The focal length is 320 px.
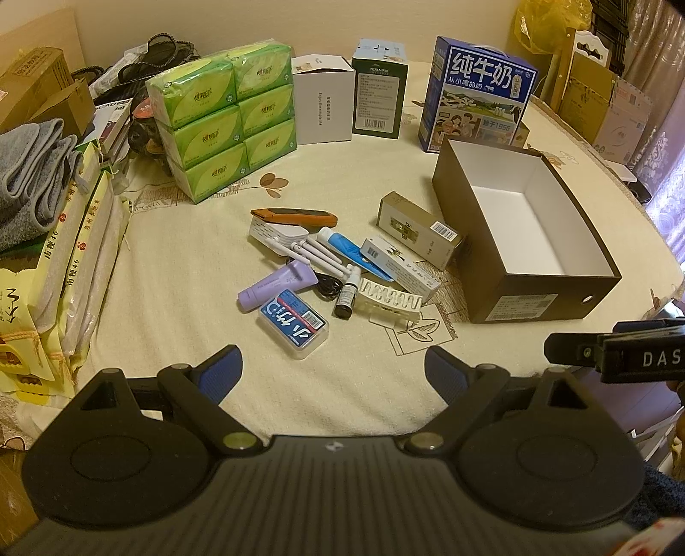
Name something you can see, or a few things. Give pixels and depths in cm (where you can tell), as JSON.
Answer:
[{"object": "empty dark shoebox", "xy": [531, 300], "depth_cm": 38.4}, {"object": "blue-labelled clear case", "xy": [294, 326]}, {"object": "white carton", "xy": [400, 264], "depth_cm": 45.1}, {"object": "white box", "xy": [323, 101], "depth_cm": 63.1}, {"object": "small dark bottle", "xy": [345, 300], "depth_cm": 42.9}, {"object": "blue milk carton", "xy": [475, 94], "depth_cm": 57.8}]

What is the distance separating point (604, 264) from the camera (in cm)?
38.7

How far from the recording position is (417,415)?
36.3cm

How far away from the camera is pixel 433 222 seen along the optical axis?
1.569 feet

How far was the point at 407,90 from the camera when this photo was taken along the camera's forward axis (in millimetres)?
967

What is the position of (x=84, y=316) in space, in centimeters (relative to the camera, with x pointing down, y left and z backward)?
(6.8, 37.9, -37.5)

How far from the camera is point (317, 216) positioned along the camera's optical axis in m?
0.517

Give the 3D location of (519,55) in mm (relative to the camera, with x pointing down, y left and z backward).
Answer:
(-1125, -967, -1161)

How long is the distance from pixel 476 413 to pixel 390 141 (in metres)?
0.766

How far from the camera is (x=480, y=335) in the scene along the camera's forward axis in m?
0.426

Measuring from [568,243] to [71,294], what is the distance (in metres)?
0.846

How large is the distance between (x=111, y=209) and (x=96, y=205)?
64 mm

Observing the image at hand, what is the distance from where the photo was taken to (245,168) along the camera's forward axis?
0.614 metres

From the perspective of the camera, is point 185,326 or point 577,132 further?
point 577,132

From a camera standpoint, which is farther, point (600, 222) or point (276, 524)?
point (600, 222)

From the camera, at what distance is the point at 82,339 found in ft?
1.199

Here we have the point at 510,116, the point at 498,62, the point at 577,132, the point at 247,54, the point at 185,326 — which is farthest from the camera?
the point at 577,132

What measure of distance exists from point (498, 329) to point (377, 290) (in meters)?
0.202
